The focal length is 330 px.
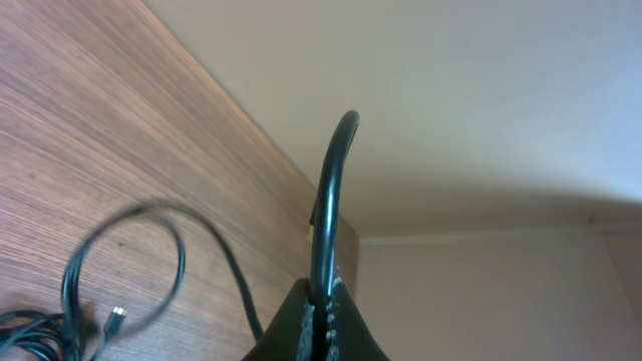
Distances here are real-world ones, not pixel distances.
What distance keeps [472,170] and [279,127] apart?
0.436 metres

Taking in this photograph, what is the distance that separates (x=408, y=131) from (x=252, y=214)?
349mm

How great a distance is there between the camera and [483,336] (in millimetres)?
803

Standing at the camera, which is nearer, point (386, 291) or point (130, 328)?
point (130, 328)

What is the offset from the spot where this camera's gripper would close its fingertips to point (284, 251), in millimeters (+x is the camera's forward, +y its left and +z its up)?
(618, 81, -119)

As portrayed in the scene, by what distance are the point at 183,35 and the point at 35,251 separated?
0.378 meters

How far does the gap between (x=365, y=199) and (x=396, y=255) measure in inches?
9.95

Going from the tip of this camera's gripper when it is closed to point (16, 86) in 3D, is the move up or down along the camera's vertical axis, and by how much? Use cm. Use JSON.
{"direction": "up", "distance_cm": 13.3}

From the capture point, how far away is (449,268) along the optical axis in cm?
92.7

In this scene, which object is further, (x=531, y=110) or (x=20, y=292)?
(x=531, y=110)

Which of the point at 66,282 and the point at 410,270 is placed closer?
the point at 66,282

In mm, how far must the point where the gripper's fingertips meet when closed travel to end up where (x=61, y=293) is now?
382

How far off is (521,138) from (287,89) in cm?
45.2

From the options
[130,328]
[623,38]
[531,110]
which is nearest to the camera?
[130,328]

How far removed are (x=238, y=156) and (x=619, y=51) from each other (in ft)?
2.020

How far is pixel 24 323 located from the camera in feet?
1.027

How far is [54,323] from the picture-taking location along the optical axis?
0.323 m

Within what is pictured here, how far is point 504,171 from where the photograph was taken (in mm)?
707

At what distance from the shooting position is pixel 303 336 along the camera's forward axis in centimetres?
6.7

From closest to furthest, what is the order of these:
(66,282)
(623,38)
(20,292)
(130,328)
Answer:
(20,292), (66,282), (130,328), (623,38)

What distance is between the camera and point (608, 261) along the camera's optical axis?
76.2 cm

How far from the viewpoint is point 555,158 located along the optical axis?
2.132ft

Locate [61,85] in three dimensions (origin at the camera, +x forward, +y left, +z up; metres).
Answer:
(0.373, 0.301, 0.111)

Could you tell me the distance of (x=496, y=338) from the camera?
31.05 inches

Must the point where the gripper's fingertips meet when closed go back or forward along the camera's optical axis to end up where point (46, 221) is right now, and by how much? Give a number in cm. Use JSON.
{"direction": "forward", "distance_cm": 24.6}

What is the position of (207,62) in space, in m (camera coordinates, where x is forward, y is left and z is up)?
(0.574, 0.203, 0.211)

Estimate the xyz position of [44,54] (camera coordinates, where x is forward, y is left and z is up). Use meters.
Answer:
(0.362, 0.311, 0.143)
